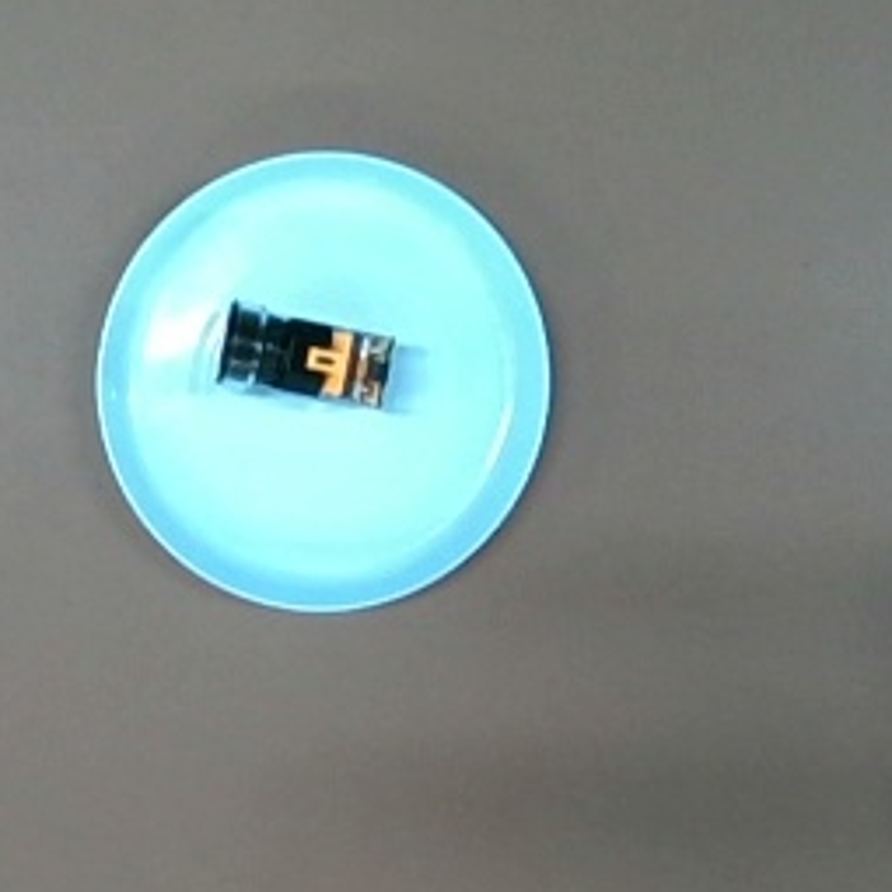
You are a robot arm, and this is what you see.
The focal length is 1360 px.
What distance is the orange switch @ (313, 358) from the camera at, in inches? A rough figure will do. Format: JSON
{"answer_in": 21}
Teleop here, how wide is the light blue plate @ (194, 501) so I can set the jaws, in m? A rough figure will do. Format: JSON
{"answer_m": 0.19}
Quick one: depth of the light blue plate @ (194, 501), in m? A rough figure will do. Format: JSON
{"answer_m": 0.58}
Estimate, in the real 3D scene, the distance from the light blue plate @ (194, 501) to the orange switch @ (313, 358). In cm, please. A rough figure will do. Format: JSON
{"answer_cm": 8}
